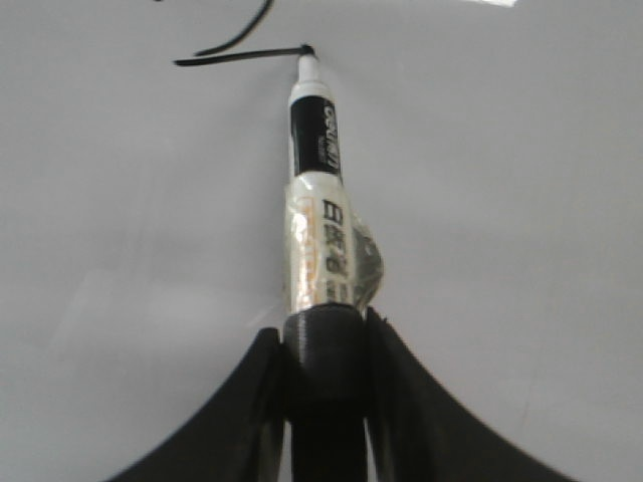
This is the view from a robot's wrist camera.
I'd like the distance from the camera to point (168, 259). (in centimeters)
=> 20.7 centimeters.
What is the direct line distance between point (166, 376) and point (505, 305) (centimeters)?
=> 15.4 centimeters.
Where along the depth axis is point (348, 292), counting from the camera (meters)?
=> 0.121 meters.
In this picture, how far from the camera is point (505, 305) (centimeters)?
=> 20.3 centimeters.
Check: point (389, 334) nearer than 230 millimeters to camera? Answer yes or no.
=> Yes.
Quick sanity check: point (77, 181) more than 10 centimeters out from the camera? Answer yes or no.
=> Yes.
